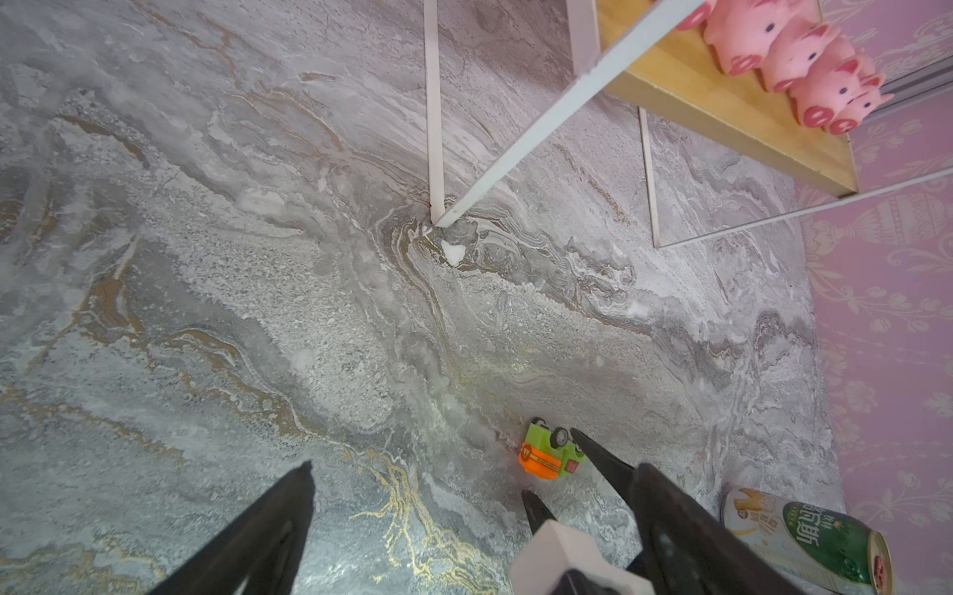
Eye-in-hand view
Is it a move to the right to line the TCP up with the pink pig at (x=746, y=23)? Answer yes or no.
Yes.

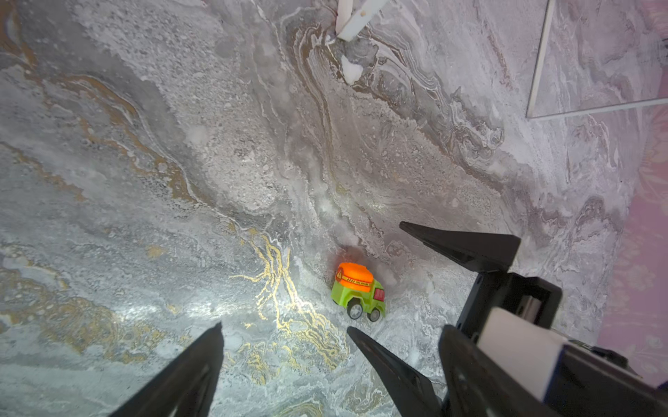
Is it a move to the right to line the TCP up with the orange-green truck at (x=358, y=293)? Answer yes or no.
Yes.

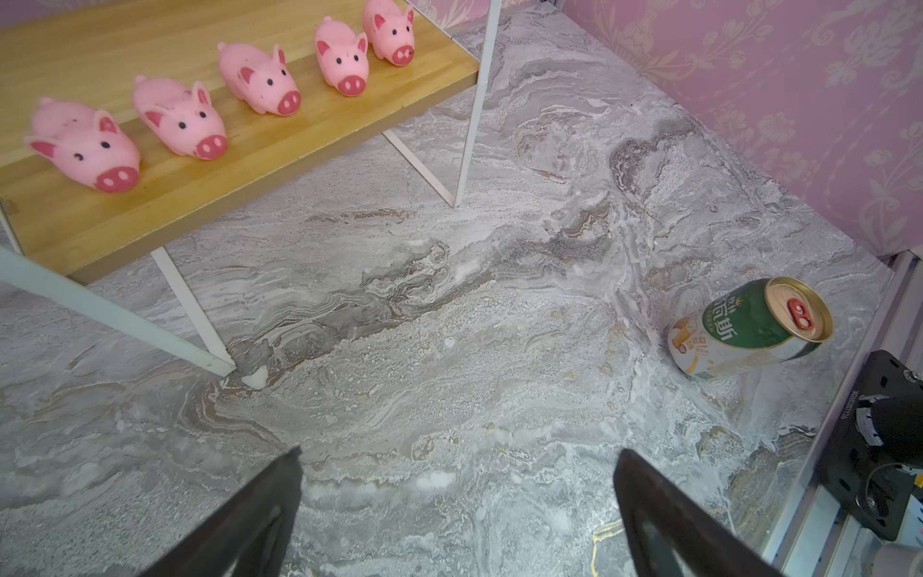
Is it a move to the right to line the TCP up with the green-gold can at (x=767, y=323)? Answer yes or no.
Yes.

